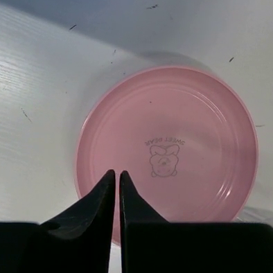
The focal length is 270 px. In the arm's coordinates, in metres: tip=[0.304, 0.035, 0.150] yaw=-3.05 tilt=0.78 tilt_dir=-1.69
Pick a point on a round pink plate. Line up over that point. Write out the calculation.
Round pink plate: pixel (167, 150)
Spot straight below the gripper: (96, 145)
Offset right in the image ≈ 0.078 m
Offset up in the image ≈ -0.008 m
Image right, in the arm's axes = (cos(yaw), sin(yaw)) = (cos(-3.05), sin(-3.05)) = (-0.996, -0.091)
Image up, in the arm's axes = (-sin(yaw), cos(yaw)) = (0.091, -0.996)
Move = offset right × image right + offset up × image up = 0.078 × (-0.996, -0.091) + (-0.008) × (0.091, -0.996) = (-0.078, 0.001) m
Target = tip + move = (0.304, 0.035) + (-0.078, 0.001) = (0.226, 0.036) m
Length of the move = √((-0.078)² + 0.001²) = 0.078 m
Already lined up (within 0.02 m)? 0.078 ≥ 0.02, so no
